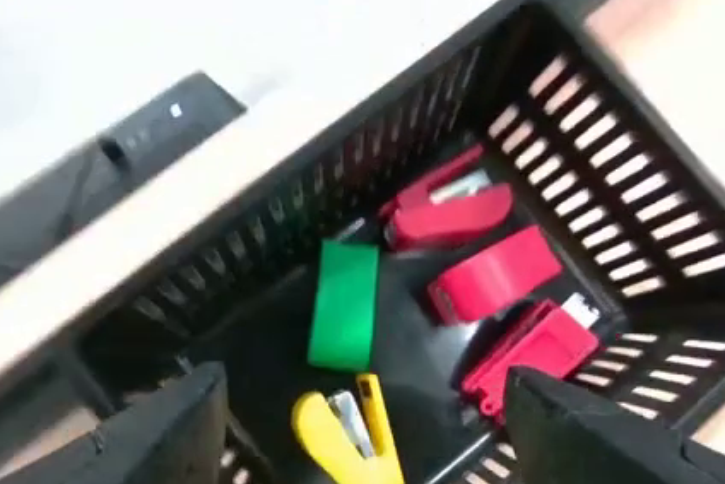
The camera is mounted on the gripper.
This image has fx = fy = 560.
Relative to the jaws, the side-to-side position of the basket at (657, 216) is 86 millimeters to the right.
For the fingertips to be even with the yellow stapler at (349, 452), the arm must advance 37 millimeters.
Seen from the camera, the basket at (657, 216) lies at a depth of 156 millimeters.
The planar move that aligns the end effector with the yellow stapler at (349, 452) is 1 millimeter to the left and 37 millimeters down.
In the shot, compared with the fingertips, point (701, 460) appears lower.
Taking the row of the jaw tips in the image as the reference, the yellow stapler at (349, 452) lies below it.
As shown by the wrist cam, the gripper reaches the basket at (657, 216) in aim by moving up.
